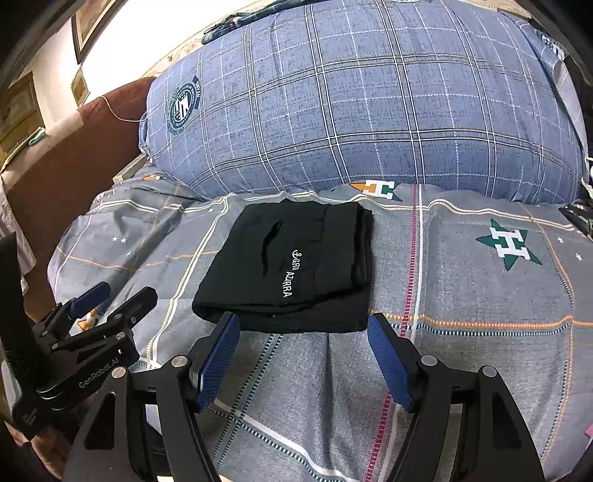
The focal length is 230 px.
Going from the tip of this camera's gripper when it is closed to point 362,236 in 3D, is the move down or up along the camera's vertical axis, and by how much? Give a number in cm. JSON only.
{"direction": "up", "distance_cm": 5.7}

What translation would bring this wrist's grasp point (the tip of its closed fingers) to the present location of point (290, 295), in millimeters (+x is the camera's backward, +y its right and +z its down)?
(-73, -10, 0)

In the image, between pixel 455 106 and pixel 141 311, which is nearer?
pixel 141 311

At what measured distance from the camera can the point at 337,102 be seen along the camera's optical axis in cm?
35.7

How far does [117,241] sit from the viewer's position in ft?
1.40

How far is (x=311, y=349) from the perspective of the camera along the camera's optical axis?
0.20 meters

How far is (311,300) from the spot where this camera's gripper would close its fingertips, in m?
0.08

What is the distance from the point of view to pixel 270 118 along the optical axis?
1.367 feet

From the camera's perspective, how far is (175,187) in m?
0.56

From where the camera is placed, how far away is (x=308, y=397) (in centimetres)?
17.1

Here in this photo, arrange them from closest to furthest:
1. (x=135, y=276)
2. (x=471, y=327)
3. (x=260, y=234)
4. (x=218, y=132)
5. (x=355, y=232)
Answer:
1. (x=471, y=327)
2. (x=355, y=232)
3. (x=260, y=234)
4. (x=135, y=276)
5. (x=218, y=132)

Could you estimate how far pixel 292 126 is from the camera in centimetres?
41.1

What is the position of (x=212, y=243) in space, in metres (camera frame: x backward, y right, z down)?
(-0.385, -0.157, -0.021)

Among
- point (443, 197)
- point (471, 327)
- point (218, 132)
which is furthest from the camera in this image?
point (218, 132)

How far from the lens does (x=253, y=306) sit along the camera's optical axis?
0.696ft

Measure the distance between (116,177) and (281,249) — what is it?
2.341 feet

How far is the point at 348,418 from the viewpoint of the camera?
148mm

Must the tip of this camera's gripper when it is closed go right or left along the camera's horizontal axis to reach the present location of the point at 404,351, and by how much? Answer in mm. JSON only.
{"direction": "right", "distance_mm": 40}

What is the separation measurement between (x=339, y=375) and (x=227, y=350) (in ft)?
0.41

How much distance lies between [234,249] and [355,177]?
0.949 ft

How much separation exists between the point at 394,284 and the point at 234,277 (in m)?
0.17

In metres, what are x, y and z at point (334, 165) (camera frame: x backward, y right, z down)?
(-0.429, 0.067, -0.179)

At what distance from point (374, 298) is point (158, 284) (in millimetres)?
350

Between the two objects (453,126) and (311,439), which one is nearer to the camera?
(311,439)

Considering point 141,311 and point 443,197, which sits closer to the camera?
point 141,311

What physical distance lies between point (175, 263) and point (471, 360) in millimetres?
456

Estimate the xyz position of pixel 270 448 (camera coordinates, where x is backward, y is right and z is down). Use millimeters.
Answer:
(-146, -27, 171)
